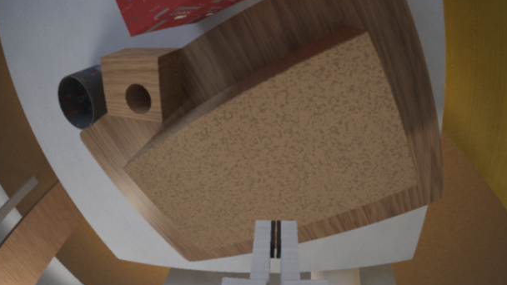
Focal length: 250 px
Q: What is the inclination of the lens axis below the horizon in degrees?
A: approx. 58 deg
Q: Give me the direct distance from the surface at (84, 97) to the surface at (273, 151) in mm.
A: approx. 234 mm
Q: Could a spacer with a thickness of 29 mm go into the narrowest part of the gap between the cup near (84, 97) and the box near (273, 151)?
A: yes
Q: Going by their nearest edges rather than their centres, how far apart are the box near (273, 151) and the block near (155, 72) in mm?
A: approx. 9 mm
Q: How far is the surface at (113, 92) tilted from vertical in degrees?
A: approx. 90 deg
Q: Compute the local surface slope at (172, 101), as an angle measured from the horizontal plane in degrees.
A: approx. 90 deg
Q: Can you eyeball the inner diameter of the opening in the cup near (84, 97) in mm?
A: approx. 56 mm
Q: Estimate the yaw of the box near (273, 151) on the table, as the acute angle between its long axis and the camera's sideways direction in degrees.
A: approx. 32 deg
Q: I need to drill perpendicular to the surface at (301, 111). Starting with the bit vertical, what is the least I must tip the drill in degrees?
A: approx. 0 deg
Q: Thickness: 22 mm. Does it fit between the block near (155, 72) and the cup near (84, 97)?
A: no
